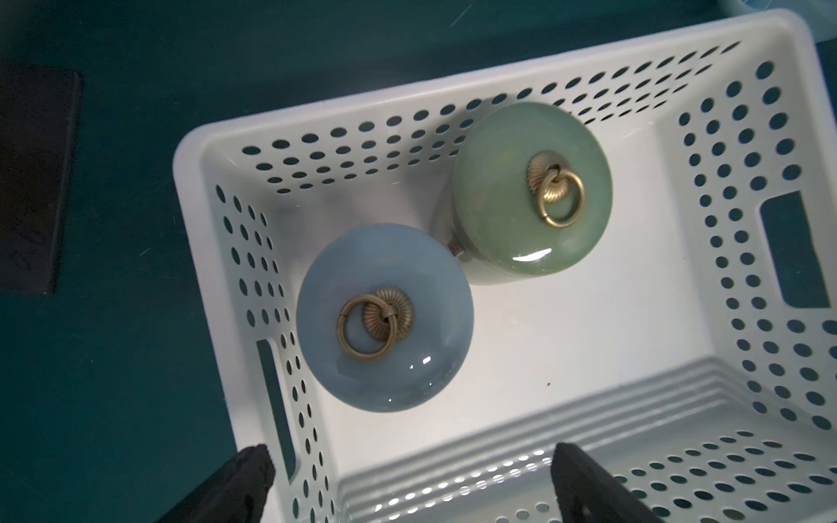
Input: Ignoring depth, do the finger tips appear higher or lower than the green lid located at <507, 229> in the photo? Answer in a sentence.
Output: The finger tips are lower in the photo.
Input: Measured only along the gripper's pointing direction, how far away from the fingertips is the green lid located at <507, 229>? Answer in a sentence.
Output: For the fingertips to be even with the green lid located at <507, 229>, the arm must advance 6.4 centimeters.
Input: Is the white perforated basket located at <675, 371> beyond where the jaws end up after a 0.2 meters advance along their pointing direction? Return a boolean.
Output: False
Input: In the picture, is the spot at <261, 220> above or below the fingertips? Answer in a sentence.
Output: The spot at <261, 220> appears above the fingertips in the picture.
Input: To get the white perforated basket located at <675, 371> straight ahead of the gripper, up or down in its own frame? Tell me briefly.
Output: It's down in the gripper's frame.
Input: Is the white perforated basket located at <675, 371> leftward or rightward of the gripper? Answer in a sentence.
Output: From the hand's current position, the white perforated basket located at <675, 371> is to the right.
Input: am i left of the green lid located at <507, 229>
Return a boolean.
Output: True
